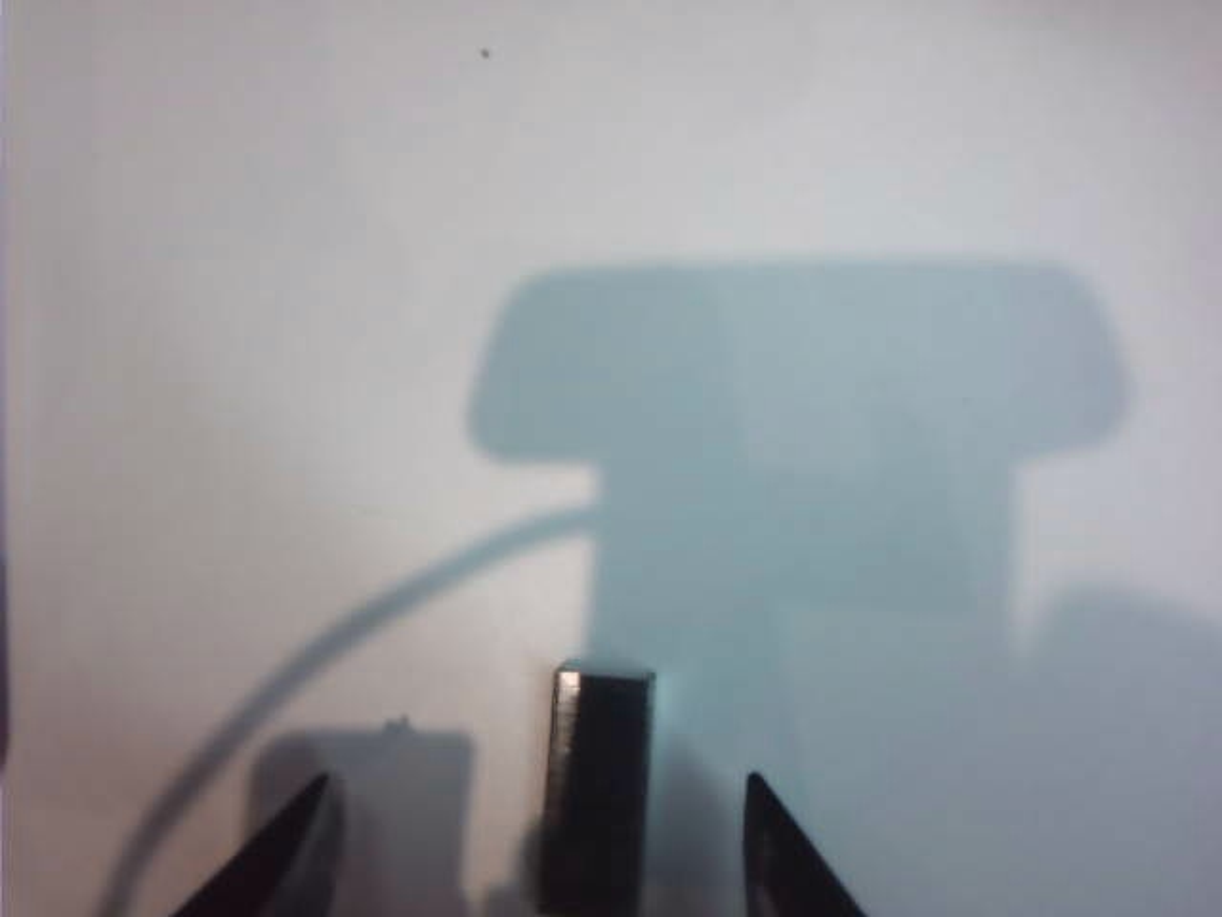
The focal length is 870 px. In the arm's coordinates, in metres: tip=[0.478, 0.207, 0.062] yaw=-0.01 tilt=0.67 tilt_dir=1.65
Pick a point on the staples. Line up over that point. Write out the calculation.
Staples: pixel (598, 772)
Where the gripper would land: (558, 764)
Error right in the image ~ 0.005 m
Error up in the image ~ 0.000 m
Image right, in the arm's axes = (cos(yaw), sin(yaw)) = (cos(-0.01), sin(-0.01)) = (1.000, -0.010)
Image up, in the arm's axes = (-sin(yaw), cos(yaw)) = (0.010, 1.000)
Move = error right * image right + error up * image up = 0.005 * (1.000, -0.010) + 0.000 * (0.010, 1.000) = (0.005, 0.000) m
Target = tip + move = (0.478, 0.207) + (0.005, 0.000) = (0.483, 0.207) m
Length of the move = sqrt(0.005**2 + 0.000**2) = 0.005 m
Lined up before moving (within 0.02 m)? 0.005 < 0.02, so yes
